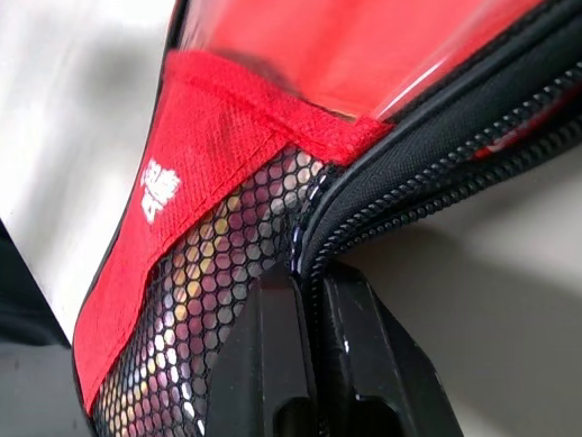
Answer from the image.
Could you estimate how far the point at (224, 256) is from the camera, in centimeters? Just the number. 10.1
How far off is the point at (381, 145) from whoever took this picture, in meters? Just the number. 0.076
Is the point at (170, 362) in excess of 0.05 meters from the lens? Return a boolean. True
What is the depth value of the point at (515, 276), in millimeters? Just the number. 87
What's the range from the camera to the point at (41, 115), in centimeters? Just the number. 35.3
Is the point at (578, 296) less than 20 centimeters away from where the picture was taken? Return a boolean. True
